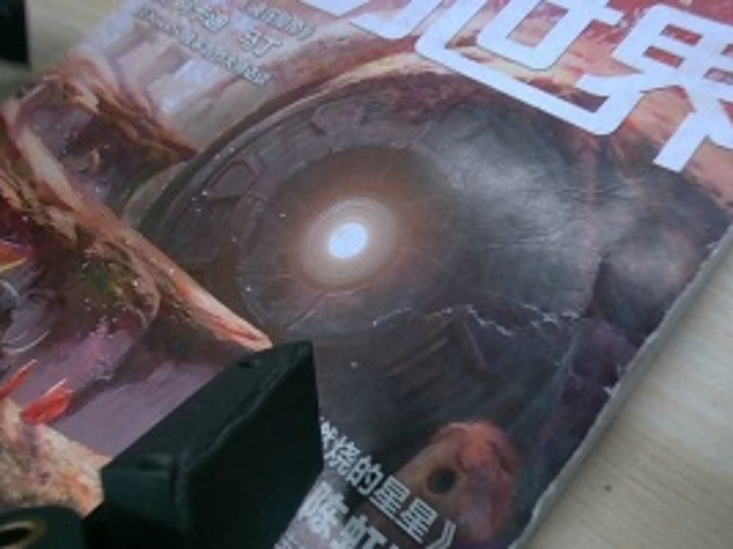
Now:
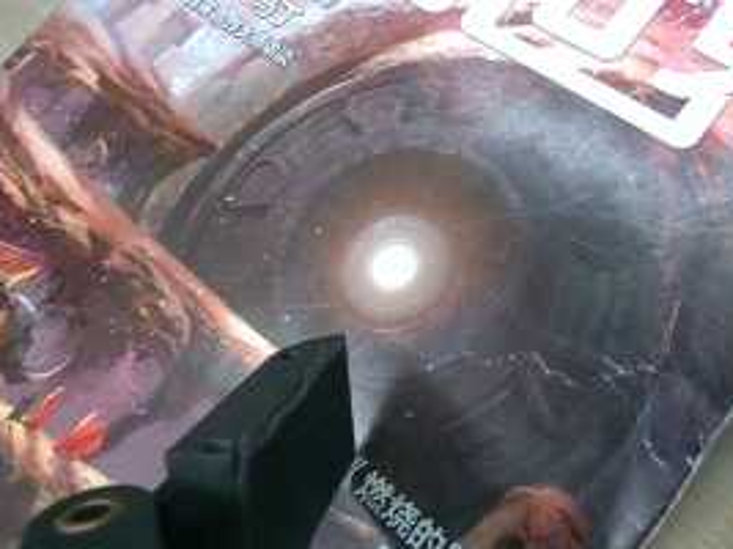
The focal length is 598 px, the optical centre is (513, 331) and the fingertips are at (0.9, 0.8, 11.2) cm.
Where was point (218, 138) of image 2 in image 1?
[199, 145]
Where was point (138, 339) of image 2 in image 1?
[111, 314]
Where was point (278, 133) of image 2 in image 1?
[252, 138]
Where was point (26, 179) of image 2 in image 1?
[23, 185]
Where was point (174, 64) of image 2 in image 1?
[165, 88]
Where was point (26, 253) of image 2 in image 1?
[15, 247]
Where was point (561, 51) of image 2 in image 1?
[500, 65]
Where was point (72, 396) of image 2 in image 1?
[44, 367]
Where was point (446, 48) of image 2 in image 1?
[401, 66]
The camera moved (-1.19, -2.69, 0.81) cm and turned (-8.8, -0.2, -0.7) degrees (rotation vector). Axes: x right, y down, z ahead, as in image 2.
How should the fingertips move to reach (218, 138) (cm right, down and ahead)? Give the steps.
In image 1: (199, 145)
Lens distortion: small
Corrected for the turn = (199, 145) rotated by (8.8, 0.2, 0.7) degrees = (185, 35)
Shift in y = 35 - 138 = -103 px
Pixels from centre = 35 - 331 = -296 px
Depth = (focal length * move down - pixels from centre * move ahead) / shift = (598 * (-2.69) - (-296) * 0.81) / (-103) = (-1608.62 - (-239.76)) / (-103) = -1368.86 / (-103) = 13.3 cm
Right of the camera = (x - centre x) * depth / focal length = (218 - 513) * 13.3 / 598 = -6.6 cm
Down from the camera = (y - centre y) * depth / focal length = (138 - 331) * 13.3 / 598 = -4.3 cm
From the fingertips = (right, down, depth) - fingertips = (-6.6, -4.3, 13.3) - (0.9, 0.8, 11.2) = (-7.5, -5.1, 2.1) cm
Would the fingertips close on that exact spot? no
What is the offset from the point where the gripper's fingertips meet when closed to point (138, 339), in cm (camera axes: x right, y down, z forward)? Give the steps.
In image 1: (111, 314)
Lens distortion: small
Corrected for the turn = (111, 314) rotated by (8.8, 0.2, 0.7) degrees = (108, 216)
Shift in y = 216 - 339 = -123 px
Pixels from centre = 216 - 331 = -115 px
Depth = (focal length * move down - pixels from centre * move ahead) / shift = (598 * (-2.69) - (-115) * 0.81) / (-123) = (-1608.62 - (-93.15)) / (-123) = -1515.47 / (-123) = 12.3 cm
Right of the camera = (x - centre x) * depth / focal length = (138 - 513) * 12.3 / 598 = -7.7 cm
Down from the camera = (y - centre y) * depth / focal length = (339 - 331) * 12.3 / 598 = 0.2 cm
From the fingertips = (right, down, depth) - fingertips = (-7.7, 0.2, 12.3) - (0.9, 0.8, 11.2) = (-8.6, -0.6, 1.1) cm
Would the fingertips close on that exact spot? no
